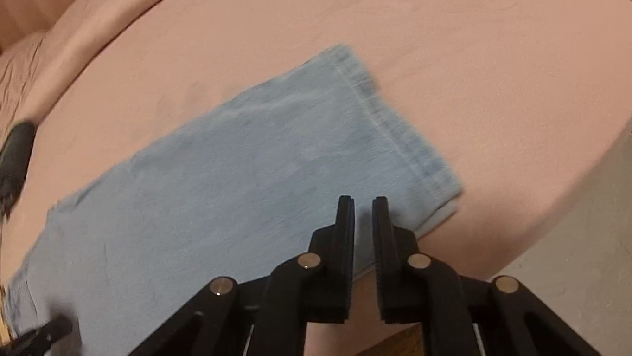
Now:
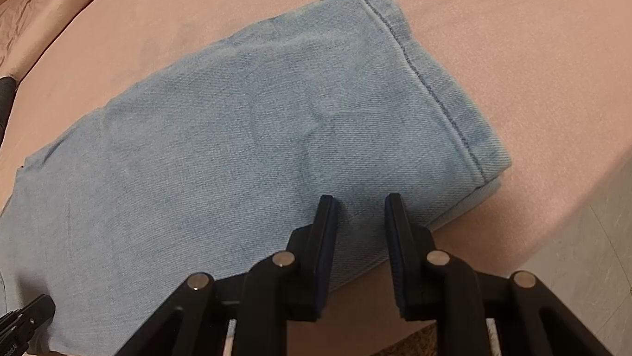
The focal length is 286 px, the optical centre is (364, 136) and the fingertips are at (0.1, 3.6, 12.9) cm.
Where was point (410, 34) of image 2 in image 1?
[373, 90]
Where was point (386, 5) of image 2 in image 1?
[353, 66]
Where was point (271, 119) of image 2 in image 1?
[267, 167]
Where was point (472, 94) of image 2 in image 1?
[428, 134]
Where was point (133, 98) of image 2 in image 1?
[156, 152]
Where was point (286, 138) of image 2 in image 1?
[279, 181]
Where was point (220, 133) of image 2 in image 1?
[229, 181]
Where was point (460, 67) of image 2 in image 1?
[418, 111]
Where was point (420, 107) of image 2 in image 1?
[383, 148]
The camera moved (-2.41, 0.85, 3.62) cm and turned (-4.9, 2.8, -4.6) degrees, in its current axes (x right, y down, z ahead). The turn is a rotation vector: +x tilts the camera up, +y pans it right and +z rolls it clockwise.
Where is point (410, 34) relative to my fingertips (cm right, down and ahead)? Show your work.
Match in image 1: (373, 90)
Lens distortion: small
With the camera's turn undone = (373, 90) rotated by (4.9, -2.8, 4.6) degrees = (364, 65)
Shift in x = 364 - 410 = -46 px
Pixels from centre = 364 - 364 = 0 px
Depth = (focal length * move right - pixels from centre * move ahead) / shift = (286 * (-2.41) - 0 * 3.62) / (-46) = (-689.26 - 0) / (-46) = -689.26 / (-46) = 15.0 cm
Right of the camera ~ 2.5 cm
Down from the camera ~ -5.7 cm
Offset = (right, down, depth) - fingertips = (2.5, -5.7, 15.0) - (0.1, 3.6, 12.9) = (2.4, -9.3, 2.1) cm
Would closing now pinch that exact spot? no
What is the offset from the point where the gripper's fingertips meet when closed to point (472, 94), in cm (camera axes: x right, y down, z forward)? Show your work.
Match in image 1: (428, 134)
Lens distortion: too large to triangulate
Estimated depth ~ 14.1 cm
Right of the camera ~ 5.7 cm
Down from the camera ~ -2.2 cm
Offset = (right, down, depth) - fingertips = (5.7, -2.2, 14.1) - (0.1, 3.6, 12.9) = (5.6, -5.8, 1.2) cm
Would closing now pinch that exact spot? no
